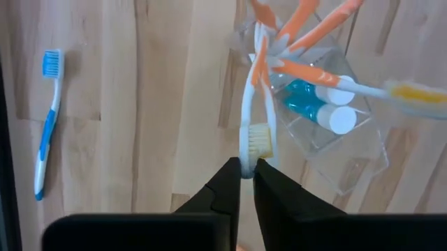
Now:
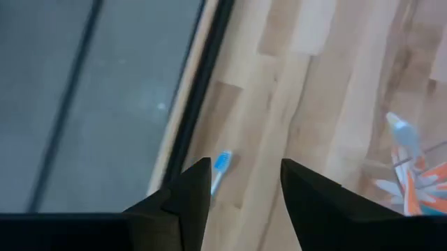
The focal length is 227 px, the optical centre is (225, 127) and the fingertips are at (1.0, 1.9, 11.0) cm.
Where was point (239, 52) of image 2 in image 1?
out of view
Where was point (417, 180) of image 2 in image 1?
[271, 46]
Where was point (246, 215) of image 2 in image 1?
[109, 127]
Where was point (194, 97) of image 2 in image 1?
out of view
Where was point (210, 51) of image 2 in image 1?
out of view
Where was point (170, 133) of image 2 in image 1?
out of view
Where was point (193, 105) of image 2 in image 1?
out of view
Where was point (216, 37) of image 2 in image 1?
out of view
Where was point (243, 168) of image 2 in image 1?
[86, 69]
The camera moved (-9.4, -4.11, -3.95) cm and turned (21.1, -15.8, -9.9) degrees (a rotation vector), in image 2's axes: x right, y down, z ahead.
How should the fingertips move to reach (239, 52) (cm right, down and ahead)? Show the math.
Match in image 1: out of view, so can't triangulate
Depth ~ 33.0 cm
Right of the camera = (x - centre x) * depth / focal length = (239 - 225) * 33.0 / 227 = 2.0 cm
Down from the camera = (y - centre y) * depth / focal length = (52 - 127) * 33.0 / 227 = -10.9 cm
Offset = (right, down, depth) - fingertips = (2.0, -10.9, 33.0) - (1.0, 1.9, 11.0) = (1.0, -12.8, 22.0) cm
Between the fingers? no
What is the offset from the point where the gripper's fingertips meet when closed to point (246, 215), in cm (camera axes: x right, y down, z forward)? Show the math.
Match in image 1: (109, 127)
Lens distortion: small
With the camera's turn undone = (109, 127) rotated by (-21.1, 15.8, 9.9) degrees = (171, 196)
Parallax in x = 171 - 246 = -75 px
Pixels from centre = 171 - 225 = -54 px
Depth = (focal length * move right - pixels from centre * move ahead) / parallax = (227 * (-9.4) - (-54) * (-3.95)) / (-75) = (-2133.8 - 213.3) / (-75) = -2347.1 / (-75) = 31.3 cm
Right of the camera = (x - centre x) * depth / focal length = (246 - 225) * 31.3 / 227 = 2.9 cm
Down from the camera = (y - centre y) * depth / focal length = (215 - 127) * 31.3 / 227 = 12.1 cm
Offset = (right, down, depth) - fingertips = (2.9, 12.1, 31.3) - (1.0, 1.9, 11.0) = (1.9, 10.2, 20.3) cm
Between the fingers? no
